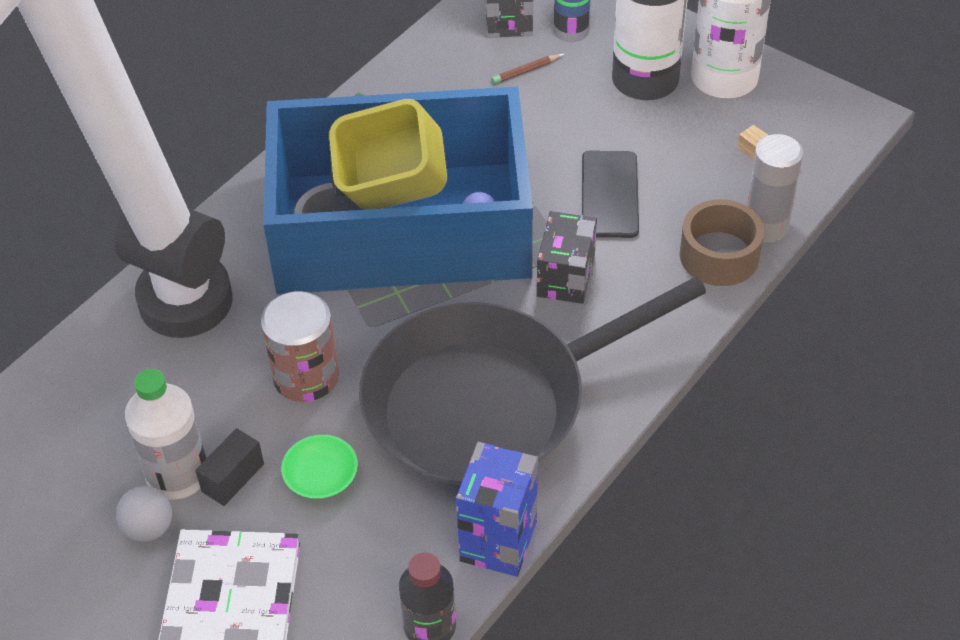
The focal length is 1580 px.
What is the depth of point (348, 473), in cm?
167.2
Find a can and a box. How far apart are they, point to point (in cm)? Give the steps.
Can: pixel (300, 346), depth ≈ 166.1 cm
Box: pixel (566, 257), depth ≈ 178.1 cm
Offset across the image ≈ 30.3 cm
Depth offset = 178.1 - 166.1 = 12.0 cm
Straight-line distance = sqrt(offset across the image^2 + depth offset^2) = sqrt(30.3^2 + 12.0^2) = 32.6 cm
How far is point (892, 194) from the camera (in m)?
2.79
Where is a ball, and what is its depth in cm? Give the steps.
Position in the image: (144, 513)
Edge pixels: (116, 514), (171, 514)
Apparent span = 171 - 116 = 55 px
True span ≈ 5.5 cm
Distance from the camera = focal length * true span / apparent span = 1580 * 5.5 / 55 = 158.0 cm
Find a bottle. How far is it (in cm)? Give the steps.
Position in the image: (165, 435)
Edge pixels: (134, 443), (196, 423)
Apparent span = sqrt((196 - 134)^2 + (443 - 423)^2) = 65 px
True span ≈ 6.5 cm
Distance from the camera = focal length * true span / apparent span = 1580 * 6.5 / 65 = 158.0 cm
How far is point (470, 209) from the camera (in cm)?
175.7
